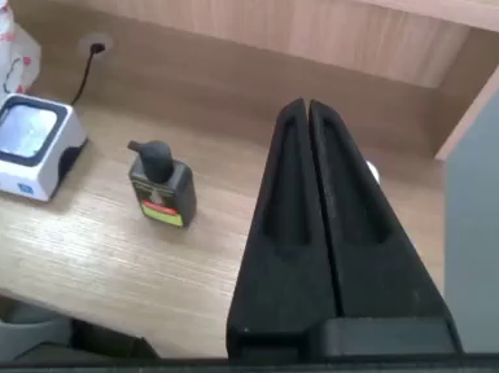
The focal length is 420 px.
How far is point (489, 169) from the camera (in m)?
1.533
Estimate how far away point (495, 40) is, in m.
0.482
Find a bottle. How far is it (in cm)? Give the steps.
Pixel: (160, 174)
Opposite edges: (132, 184), (192, 184)
Size in pixels = 192 - 132 = 60 px
Actual size ≈ 6.3 cm
Distance = focal length * actual size / size in pixels = 420 * 6.3 / 60 = 44.1 cm
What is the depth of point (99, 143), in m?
0.565
